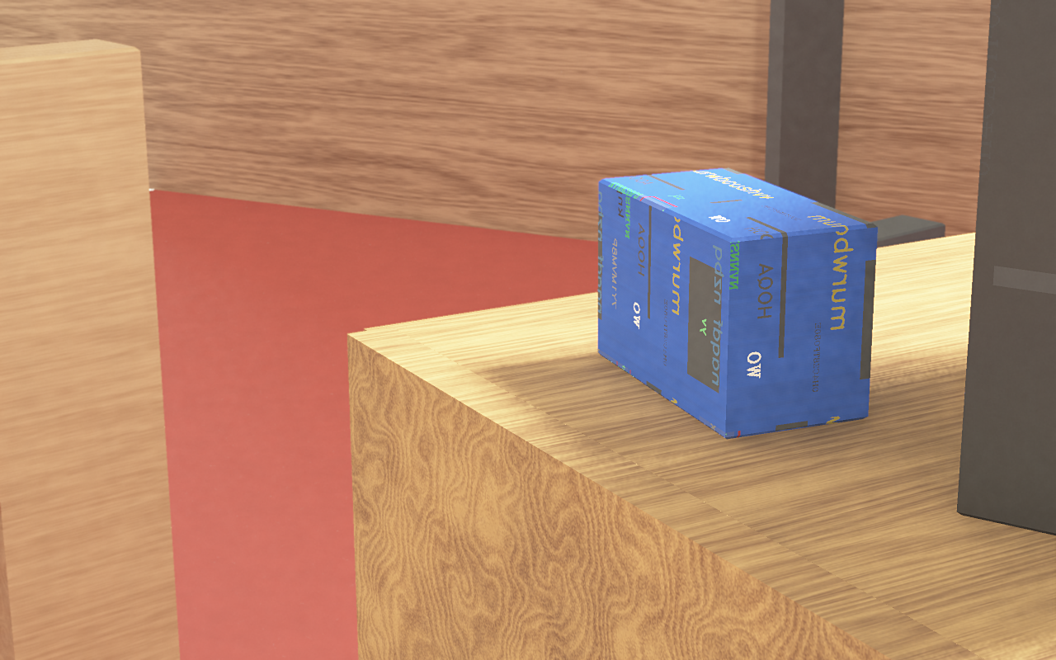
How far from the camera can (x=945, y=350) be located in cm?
46.4

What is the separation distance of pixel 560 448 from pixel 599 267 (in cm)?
7.4

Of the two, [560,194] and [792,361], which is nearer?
[792,361]

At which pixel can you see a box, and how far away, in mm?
[737,299], 391 mm

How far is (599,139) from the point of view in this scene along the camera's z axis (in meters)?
4.686

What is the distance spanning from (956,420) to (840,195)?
4075 mm

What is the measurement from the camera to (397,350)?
465mm

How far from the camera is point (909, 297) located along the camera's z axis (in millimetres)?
513

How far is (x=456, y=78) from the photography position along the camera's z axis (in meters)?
4.840

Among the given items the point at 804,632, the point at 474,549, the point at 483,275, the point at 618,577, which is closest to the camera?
the point at 804,632

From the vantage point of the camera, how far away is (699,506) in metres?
0.362

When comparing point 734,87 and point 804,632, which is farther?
point 734,87

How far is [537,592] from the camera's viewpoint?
0.405 meters

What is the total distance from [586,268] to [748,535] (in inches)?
163.38

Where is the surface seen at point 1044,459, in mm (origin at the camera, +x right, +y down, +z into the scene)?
(99, 25, 344)

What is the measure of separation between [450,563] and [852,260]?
0.124m

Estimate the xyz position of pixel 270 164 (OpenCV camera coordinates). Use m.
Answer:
(-0.744, -0.477, 5.202)

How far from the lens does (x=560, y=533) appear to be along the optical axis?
15.39 inches
